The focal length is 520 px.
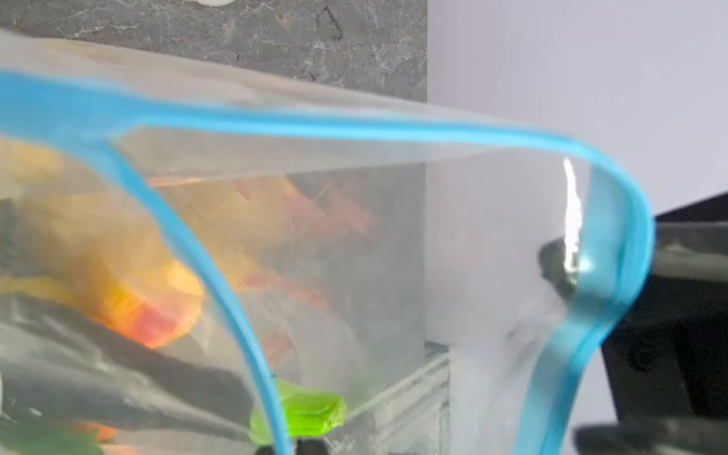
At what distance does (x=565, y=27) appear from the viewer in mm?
707

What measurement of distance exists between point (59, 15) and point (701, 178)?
0.683 meters

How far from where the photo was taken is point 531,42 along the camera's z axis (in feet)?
2.376

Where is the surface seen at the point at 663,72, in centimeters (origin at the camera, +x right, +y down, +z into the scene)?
(34.5, -17.4, 66.9)

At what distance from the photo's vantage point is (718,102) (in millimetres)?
651

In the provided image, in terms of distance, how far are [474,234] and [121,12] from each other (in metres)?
0.324

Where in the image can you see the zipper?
[330,124]

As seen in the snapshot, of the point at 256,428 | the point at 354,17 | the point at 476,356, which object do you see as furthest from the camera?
the point at 354,17

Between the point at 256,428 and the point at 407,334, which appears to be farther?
the point at 407,334

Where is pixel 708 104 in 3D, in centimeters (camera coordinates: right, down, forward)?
(38.1, -13.4, 65.4)

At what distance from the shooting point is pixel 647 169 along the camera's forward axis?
2.254ft

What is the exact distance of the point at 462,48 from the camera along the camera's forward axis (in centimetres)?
76.0

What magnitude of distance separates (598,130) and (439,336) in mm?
631

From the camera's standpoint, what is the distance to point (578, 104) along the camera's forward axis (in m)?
0.710

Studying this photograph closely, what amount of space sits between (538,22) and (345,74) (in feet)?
0.981

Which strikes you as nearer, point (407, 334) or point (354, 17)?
point (407, 334)

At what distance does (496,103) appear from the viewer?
0.749m

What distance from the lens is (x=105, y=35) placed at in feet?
1.094
